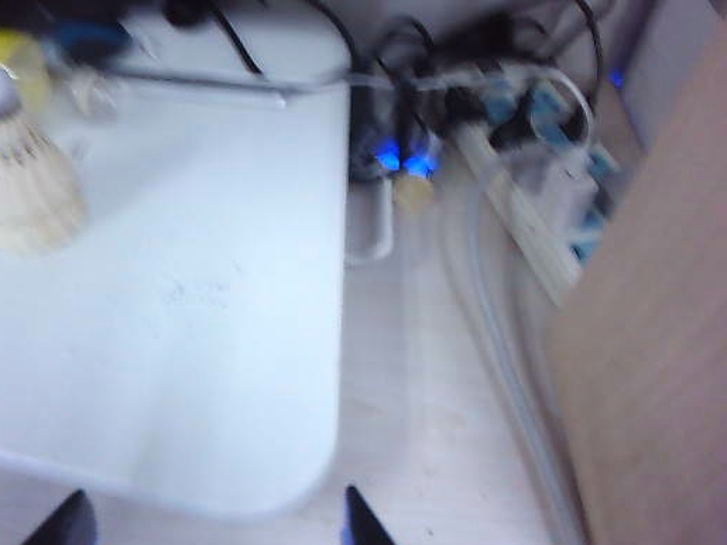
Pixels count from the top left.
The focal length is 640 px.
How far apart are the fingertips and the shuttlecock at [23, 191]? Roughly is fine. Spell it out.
Thirty-one centimetres.

